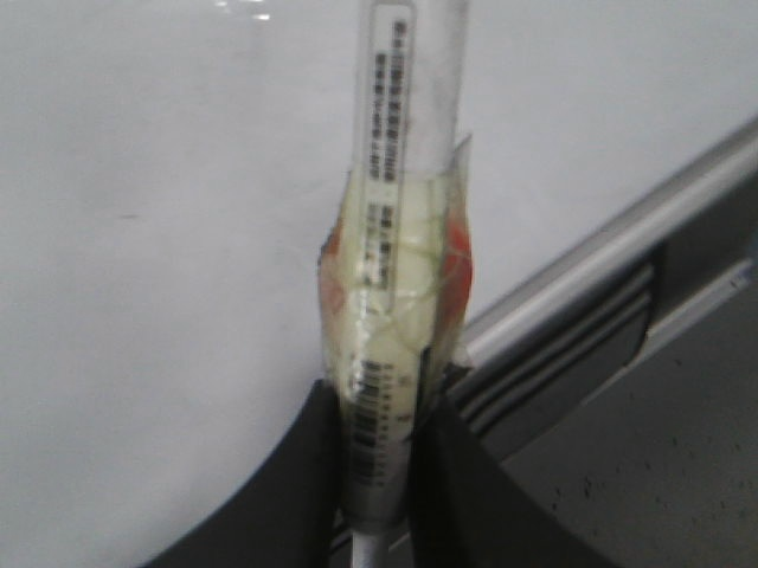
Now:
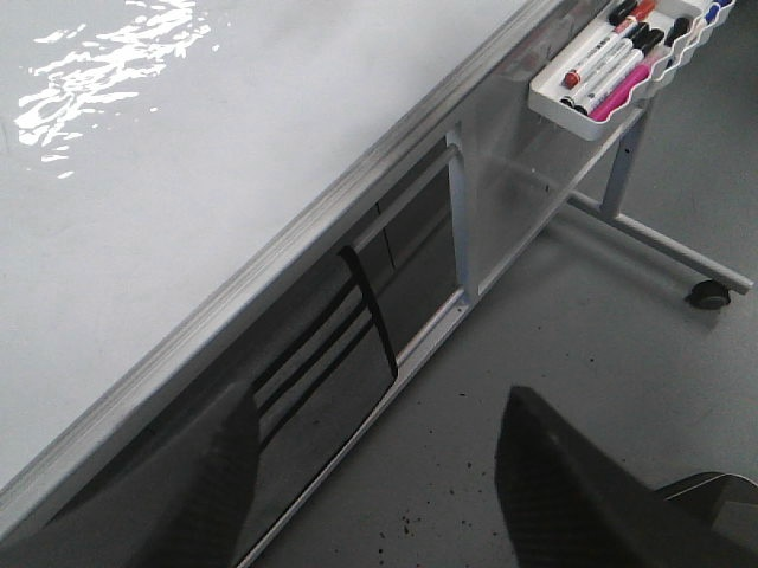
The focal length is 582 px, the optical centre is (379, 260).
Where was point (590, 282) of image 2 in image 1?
out of view
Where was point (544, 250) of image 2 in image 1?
out of view
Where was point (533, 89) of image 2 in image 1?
out of view
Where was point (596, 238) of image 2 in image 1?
out of view
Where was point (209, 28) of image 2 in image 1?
out of view
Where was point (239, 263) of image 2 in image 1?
[546, 253]
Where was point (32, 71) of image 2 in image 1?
out of view
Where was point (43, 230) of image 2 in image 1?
[283, 188]
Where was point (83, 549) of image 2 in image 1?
on the gripper
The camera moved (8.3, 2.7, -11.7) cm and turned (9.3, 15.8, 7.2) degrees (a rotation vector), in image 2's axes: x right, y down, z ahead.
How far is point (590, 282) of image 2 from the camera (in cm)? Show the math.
Match in image 1: out of view, so can't triangulate
Depth by eye ~ 120.8 cm
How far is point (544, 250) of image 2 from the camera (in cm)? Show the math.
Match in image 1: out of view, so can't triangulate
Depth by eye ~ 126.1 cm
